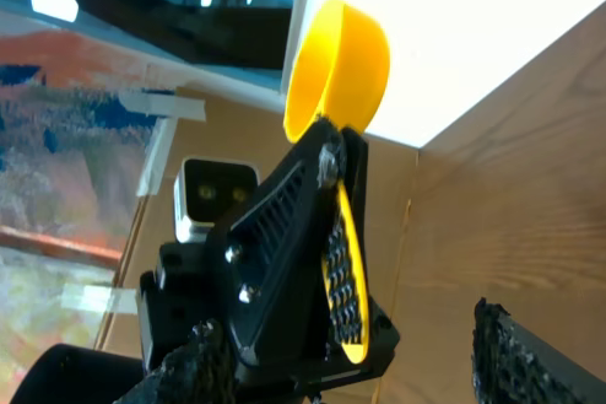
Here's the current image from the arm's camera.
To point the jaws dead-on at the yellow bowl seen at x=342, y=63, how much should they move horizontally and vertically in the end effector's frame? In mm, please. You'd move 2 millimetres right and 58 millimetres up.
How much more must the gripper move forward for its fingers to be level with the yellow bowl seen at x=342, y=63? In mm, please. Around 87 millimetres to go.
